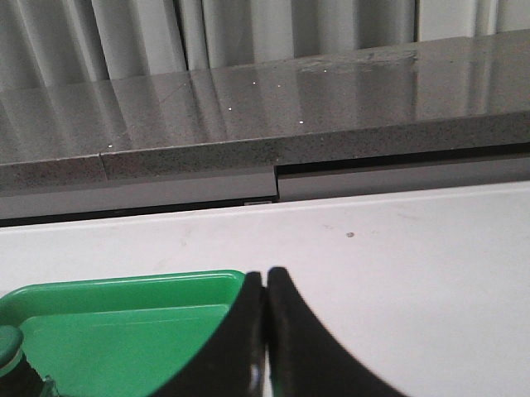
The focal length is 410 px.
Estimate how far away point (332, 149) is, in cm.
51.5
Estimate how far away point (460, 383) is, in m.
0.289
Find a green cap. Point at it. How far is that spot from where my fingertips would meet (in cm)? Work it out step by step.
Where the fingertips would meet: at (272, 300), depth ≈ 11.7 cm
Green cap: at (12, 337), depth ≈ 27.0 cm
Forward = object depth - fingertip depth = 27.0 - 11.7 = 15.3 cm
Right of the fingertips ≈ -16.7 cm
Down from the fingertips ≈ 6.5 cm
Distance = √(forward² + right² + down²) = √(15.3² + (-16.7)² + 6.5²) = 23.6 cm
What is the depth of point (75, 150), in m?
0.566
